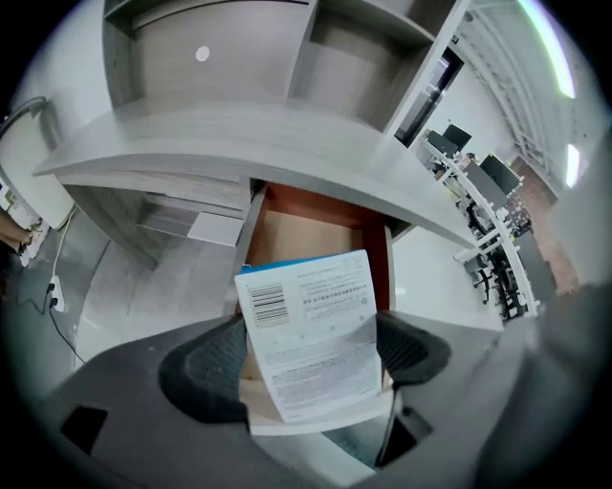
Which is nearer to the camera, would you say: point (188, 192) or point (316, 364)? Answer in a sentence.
That's point (316, 364).

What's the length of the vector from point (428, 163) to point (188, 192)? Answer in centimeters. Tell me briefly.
Close to 356.5 centimetres.

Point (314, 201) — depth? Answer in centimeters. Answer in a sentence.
I'd say 19.8 centimetres.

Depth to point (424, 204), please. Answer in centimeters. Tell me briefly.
11.4 centimetres, roughly.

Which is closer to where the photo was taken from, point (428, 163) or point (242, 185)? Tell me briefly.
Going with point (242, 185).

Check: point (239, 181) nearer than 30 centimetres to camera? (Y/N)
Y.

